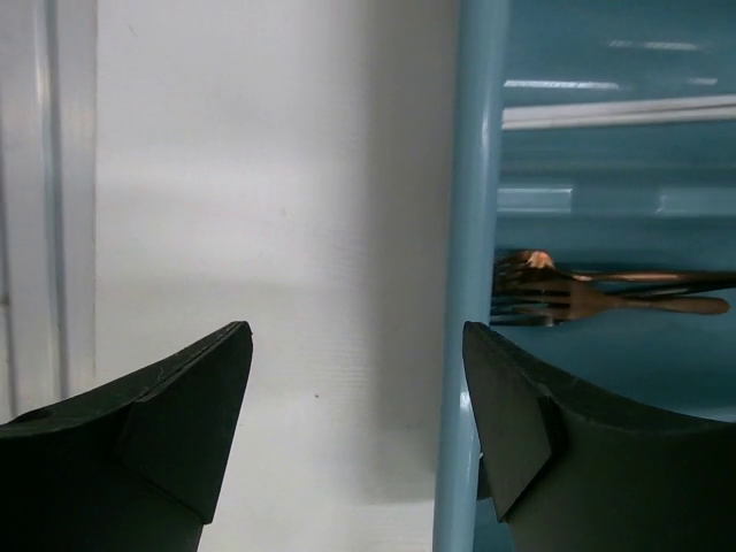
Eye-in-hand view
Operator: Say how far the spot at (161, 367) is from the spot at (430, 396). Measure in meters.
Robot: roughly 0.230 meters
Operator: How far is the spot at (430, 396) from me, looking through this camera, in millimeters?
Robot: roughly 307 millimeters
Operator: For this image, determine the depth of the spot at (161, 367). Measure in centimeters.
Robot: roughly 10.2 centimeters
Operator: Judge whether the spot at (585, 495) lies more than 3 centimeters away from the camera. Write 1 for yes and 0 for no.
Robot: 1
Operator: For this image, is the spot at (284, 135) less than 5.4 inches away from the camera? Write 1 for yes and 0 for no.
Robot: 0
